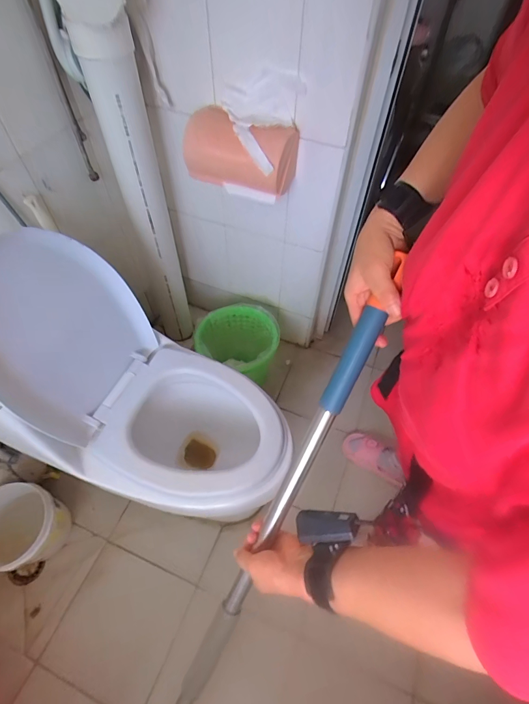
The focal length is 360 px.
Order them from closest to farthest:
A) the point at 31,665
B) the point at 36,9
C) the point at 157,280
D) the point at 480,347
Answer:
1. the point at 480,347
2. the point at 36,9
3. the point at 31,665
4. the point at 157,280

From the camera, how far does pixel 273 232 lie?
1.093 m

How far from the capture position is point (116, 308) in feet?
2.912

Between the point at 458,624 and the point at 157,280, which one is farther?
the point at 157,280

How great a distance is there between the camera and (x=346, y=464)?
117.7cm

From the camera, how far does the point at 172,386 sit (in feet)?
3.189

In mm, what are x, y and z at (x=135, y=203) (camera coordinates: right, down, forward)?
(-417, -480, 1174)

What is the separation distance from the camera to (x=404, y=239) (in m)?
0.418

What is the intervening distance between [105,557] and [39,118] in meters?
1.136

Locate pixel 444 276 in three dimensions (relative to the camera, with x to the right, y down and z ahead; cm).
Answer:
(13.9, -5.9, 28.0)

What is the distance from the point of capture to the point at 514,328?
210 millimetres

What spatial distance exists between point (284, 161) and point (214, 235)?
511 millimetres

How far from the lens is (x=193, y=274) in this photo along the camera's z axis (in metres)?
1.364

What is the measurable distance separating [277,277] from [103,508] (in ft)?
3.068

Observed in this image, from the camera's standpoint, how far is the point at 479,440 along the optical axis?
240 mm

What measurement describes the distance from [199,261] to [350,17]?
798mm

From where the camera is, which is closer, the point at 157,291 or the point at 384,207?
the point at 384,207

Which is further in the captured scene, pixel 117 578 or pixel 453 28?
pixel 453 28

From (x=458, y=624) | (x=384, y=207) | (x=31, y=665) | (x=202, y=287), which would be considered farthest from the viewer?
(x=202, y=287)

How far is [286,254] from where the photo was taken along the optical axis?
1147 mm

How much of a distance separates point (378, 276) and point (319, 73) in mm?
761

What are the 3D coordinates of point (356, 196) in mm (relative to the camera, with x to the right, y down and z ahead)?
(259, -441, 1024)

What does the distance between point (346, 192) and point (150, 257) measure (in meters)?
0.661
